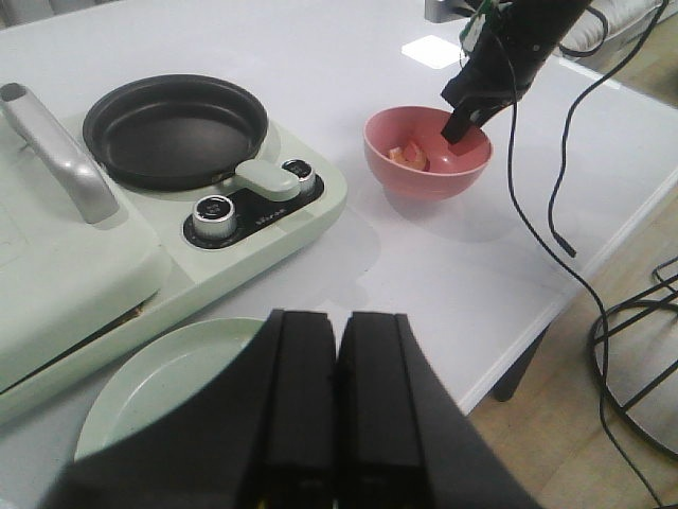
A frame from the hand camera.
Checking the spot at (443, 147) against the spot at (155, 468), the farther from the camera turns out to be the spot at (443, 147).
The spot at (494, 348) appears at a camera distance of 43.8cm.
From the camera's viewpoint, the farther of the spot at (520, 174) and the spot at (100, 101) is the spot at (520, 174).
